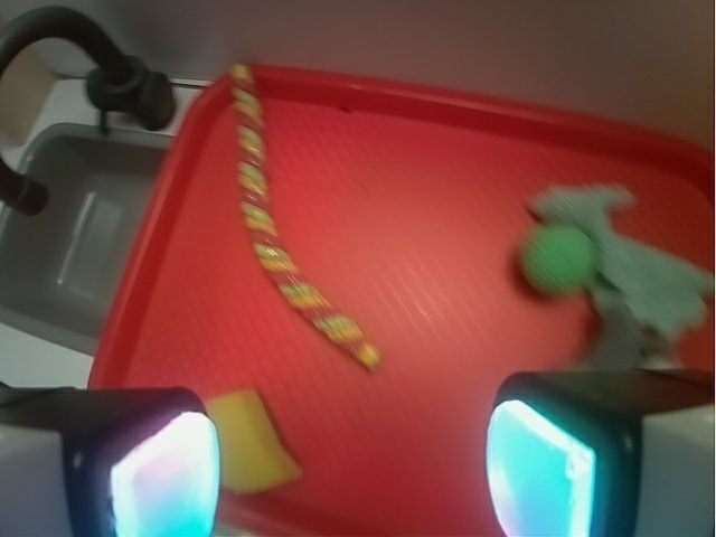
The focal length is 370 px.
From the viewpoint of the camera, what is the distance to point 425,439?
220 millimetres

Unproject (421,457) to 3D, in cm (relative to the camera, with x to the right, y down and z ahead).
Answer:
(4.9, 11.0, 21.8)

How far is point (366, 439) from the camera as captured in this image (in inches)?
8.80

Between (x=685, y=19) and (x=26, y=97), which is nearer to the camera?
(x=685, y=19)

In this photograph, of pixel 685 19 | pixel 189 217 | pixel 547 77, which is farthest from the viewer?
pixel 189 217

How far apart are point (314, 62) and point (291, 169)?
0.262 feet

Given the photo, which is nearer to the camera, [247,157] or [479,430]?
[479,430]

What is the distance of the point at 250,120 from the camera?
0.877 ft

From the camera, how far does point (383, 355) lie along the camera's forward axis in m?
0.233

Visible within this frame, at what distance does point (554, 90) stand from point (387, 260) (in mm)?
159

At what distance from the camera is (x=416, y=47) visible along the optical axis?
23.3 cm

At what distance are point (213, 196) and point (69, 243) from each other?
0.435ft

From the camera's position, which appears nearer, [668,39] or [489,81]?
[668,39]

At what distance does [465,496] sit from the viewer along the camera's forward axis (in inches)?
8.28

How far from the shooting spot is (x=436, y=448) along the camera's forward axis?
0.715 ft

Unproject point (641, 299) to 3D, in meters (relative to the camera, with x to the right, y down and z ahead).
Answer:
(0.182, 0.015, 0.210)

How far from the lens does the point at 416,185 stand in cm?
25.6

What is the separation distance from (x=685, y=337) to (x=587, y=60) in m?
0.183

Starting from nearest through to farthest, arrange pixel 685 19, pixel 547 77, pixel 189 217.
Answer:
pixel 685 19 → pixel 547 77 → pixel 189 217

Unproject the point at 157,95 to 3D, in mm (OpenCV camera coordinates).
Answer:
(-144, -140, 280)

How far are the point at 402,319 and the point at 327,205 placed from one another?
0.094 metres

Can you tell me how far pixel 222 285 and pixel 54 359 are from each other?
149 mm

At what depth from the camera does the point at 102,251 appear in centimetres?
28.5
